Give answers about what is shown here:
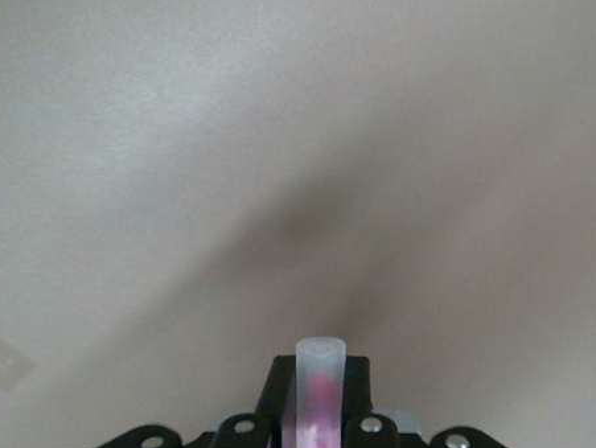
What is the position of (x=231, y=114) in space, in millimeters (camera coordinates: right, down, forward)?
(-33, -55, 259)

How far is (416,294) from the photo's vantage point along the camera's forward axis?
0.281 m

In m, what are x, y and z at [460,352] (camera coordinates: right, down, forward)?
(0.093, 0.073, 0.290)

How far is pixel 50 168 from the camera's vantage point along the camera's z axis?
0.850ft

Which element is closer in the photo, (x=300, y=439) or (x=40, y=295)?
(x=300, y=439)

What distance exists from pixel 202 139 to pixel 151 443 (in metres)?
0.171

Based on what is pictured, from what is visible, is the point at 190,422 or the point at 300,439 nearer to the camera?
the point at 300,439

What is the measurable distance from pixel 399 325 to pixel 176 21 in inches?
7.72

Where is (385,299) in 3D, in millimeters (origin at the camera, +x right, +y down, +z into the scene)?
(48, 41, 280)

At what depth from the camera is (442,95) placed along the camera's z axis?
259mm

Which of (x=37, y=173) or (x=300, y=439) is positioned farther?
(x=37, y=173)

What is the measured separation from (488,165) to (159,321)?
193 millimetres

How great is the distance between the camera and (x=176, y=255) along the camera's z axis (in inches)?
10.67

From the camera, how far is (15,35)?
9.69 inches

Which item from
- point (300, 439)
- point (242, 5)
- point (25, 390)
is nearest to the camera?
point (300, 439)

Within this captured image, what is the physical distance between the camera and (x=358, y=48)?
0.254m

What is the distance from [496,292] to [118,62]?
232 millimetres

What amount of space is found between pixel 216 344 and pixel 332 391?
0.145 metres

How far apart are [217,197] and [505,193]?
15.4cm

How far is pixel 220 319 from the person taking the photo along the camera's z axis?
0.279m

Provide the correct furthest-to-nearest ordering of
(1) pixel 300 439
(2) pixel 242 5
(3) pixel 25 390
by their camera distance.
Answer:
(3) pixel 25 390, (2) pixel 242 5, (1) pixel 300 439

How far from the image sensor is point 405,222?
0.891 ft

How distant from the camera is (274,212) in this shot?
0.268 metres
